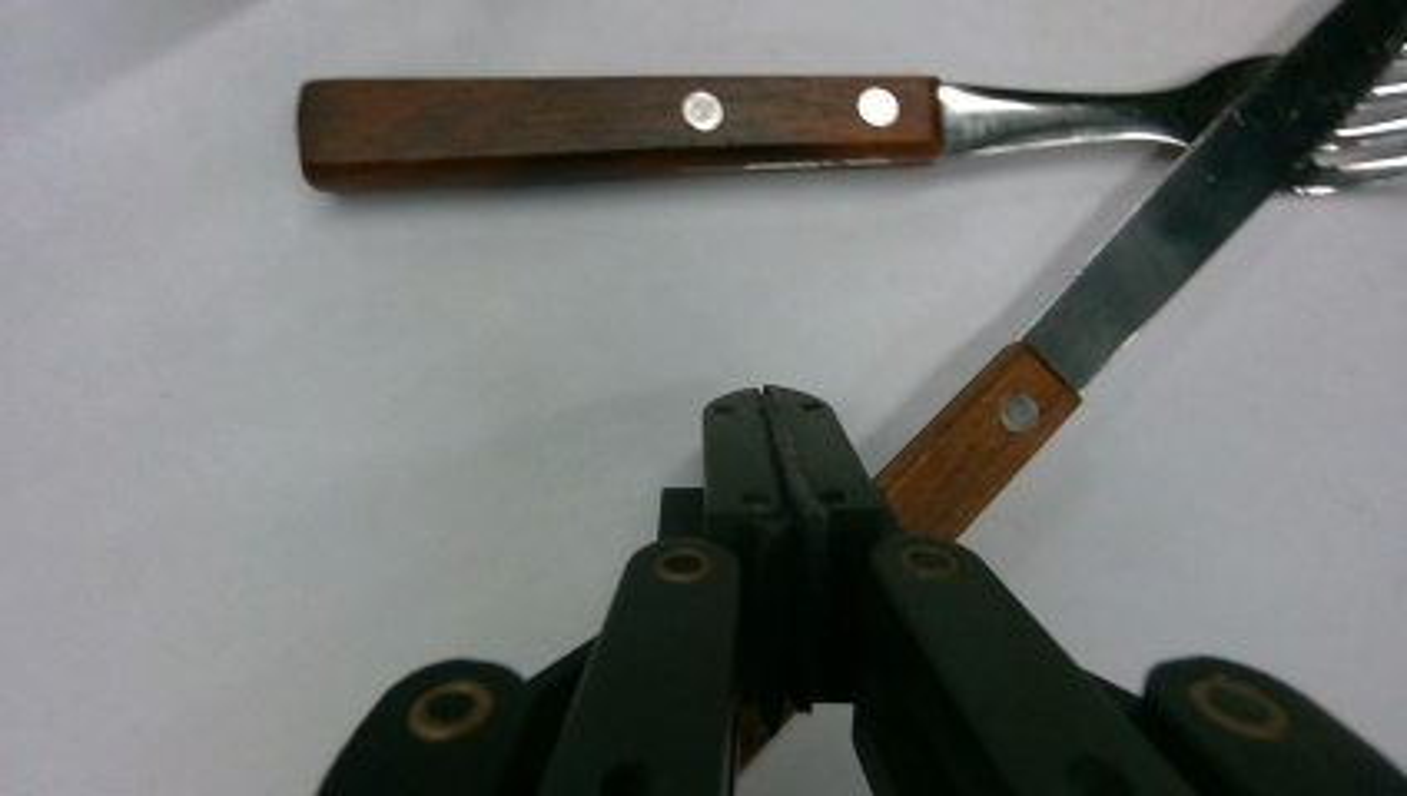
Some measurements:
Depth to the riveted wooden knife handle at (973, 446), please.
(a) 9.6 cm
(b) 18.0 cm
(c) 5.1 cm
(a)

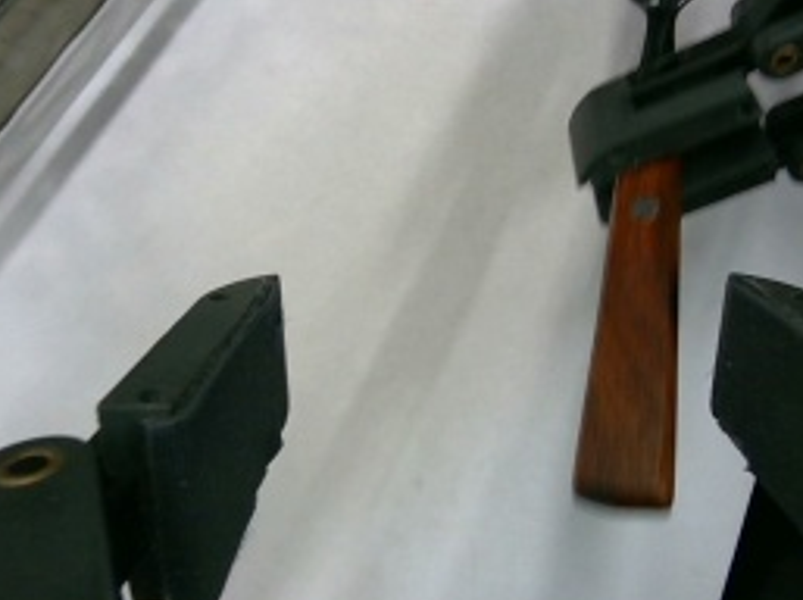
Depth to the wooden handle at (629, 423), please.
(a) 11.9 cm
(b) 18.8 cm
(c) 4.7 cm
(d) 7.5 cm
(a)

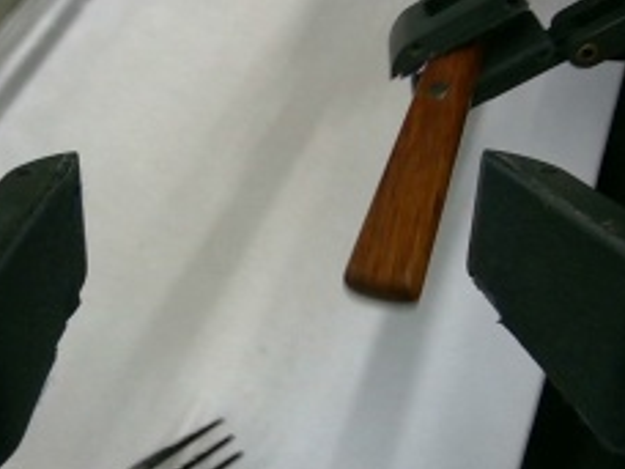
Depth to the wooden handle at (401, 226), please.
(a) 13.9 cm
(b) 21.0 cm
(a)

